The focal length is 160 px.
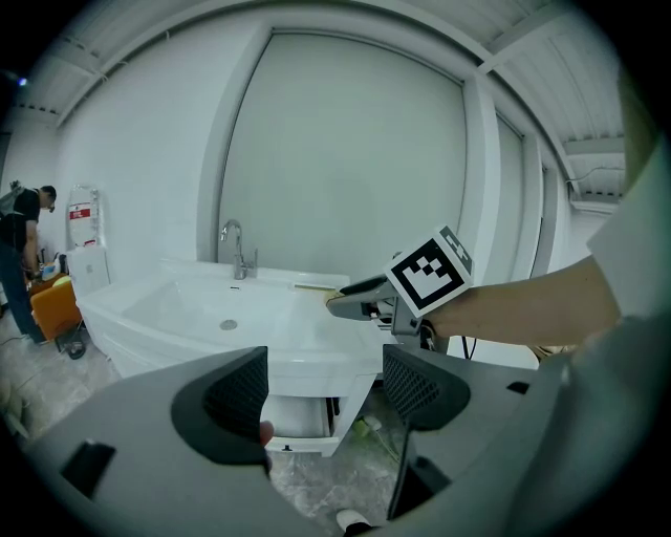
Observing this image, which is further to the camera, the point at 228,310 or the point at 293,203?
the point at 293,203

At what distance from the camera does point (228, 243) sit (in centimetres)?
77.9

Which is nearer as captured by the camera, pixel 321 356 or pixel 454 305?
pixel 454 305

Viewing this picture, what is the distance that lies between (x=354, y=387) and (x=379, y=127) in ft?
3.808

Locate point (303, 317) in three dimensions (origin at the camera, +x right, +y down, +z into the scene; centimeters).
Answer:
(-10.6, 16.8, 53.5)

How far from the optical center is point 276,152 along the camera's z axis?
686mm

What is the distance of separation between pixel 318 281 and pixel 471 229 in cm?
101.9

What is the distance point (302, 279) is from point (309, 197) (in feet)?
1.381

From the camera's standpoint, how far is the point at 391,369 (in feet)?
0.262

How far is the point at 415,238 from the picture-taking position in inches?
35.13

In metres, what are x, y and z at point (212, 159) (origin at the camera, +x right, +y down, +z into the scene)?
(-0.601, -0.543, 0.573)

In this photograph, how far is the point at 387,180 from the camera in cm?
78.4

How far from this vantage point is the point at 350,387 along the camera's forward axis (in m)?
0.320

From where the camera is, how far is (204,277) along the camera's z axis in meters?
0.580

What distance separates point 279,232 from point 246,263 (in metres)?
0.258

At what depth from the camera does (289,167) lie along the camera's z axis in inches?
28.19
